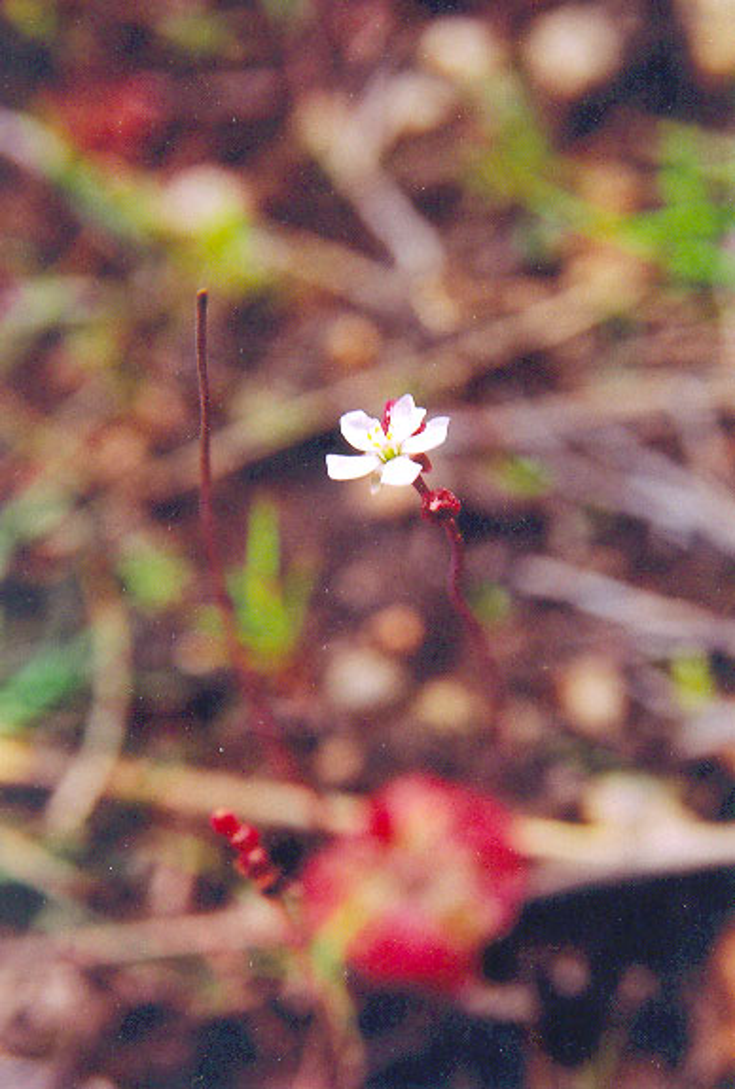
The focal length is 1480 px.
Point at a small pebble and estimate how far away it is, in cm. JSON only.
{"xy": [362, 680], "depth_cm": 13.0}
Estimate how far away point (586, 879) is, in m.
0.12
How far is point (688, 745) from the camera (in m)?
0.12
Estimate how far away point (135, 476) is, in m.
0.14
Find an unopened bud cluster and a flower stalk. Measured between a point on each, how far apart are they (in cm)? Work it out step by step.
Unopened bud cluster: at (247, 851), depth ≈ 10.1 cm
Flower stalk: at (440, 508), depth ≈ 9.5 cm
Offset across the image ≈ 2.6 cm
Depth offset = 10.1 − 9.5 = 0.6 cm
Straight-line distance = √(offset across the image² + depth offset²) = √(2.6² + 0.6²) = 2.7 cm
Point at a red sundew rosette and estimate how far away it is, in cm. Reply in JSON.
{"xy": [417, 885], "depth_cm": 11.9}
